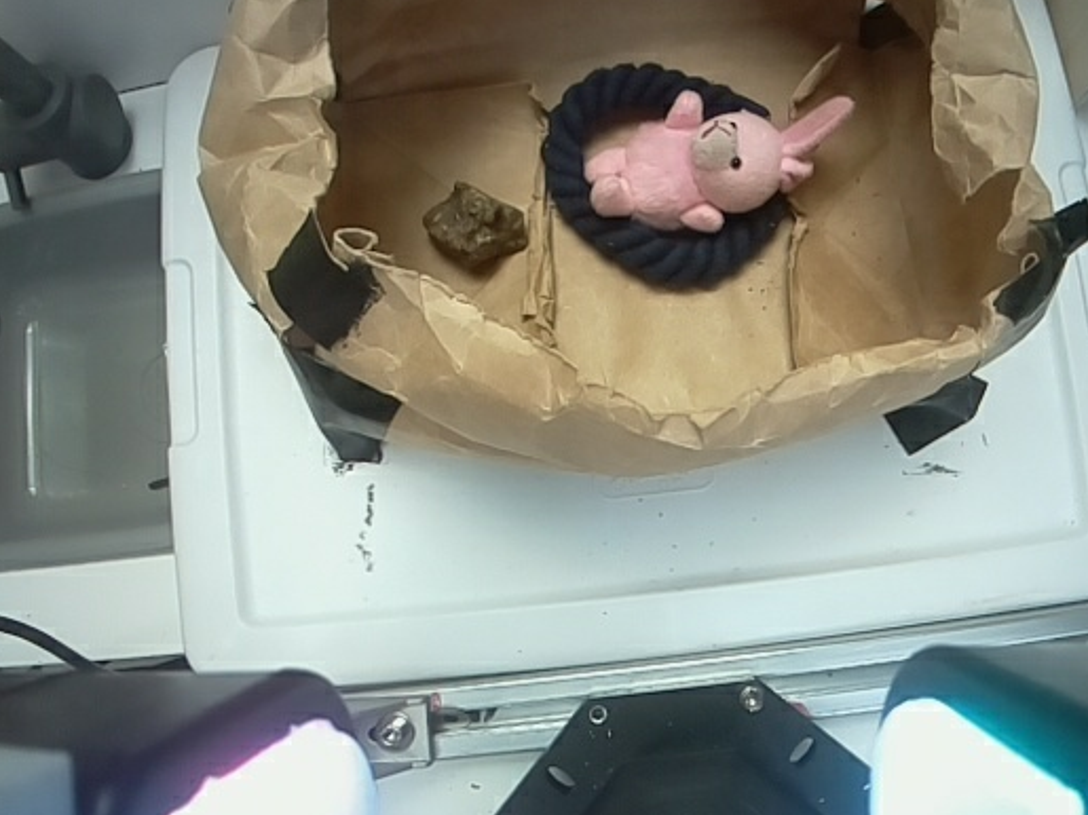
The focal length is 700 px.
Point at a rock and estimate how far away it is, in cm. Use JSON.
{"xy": [474, 224], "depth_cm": 27.1}
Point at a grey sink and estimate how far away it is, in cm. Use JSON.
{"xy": [60, 395], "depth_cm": 36.8}
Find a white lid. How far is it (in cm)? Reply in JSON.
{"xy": [649, 552], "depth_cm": 28.6}
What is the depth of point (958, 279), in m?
0.28
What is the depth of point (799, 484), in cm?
28.6
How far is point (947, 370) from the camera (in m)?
0.17
